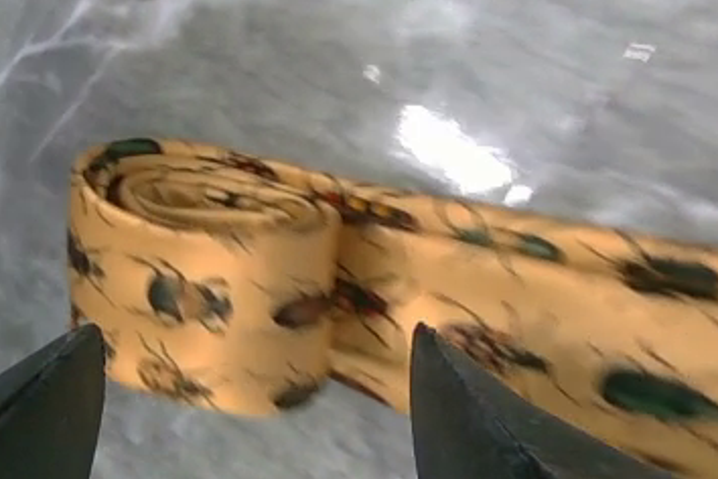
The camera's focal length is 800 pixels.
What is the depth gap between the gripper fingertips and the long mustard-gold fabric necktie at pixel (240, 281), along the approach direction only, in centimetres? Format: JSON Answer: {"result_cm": 2.3}
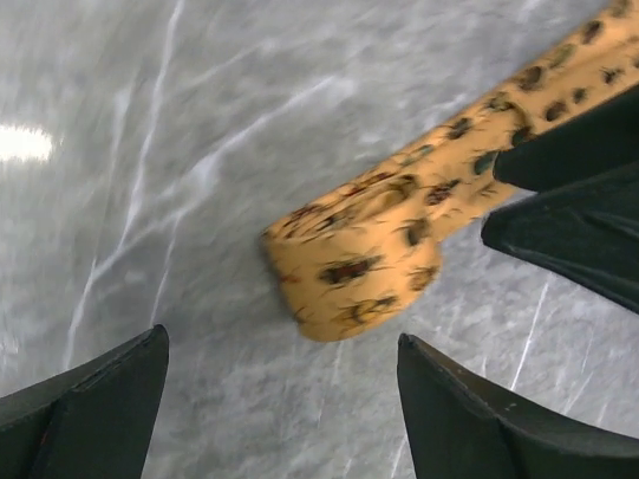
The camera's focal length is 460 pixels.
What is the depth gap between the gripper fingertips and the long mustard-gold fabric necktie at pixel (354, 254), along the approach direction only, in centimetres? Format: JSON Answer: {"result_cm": 4.8}
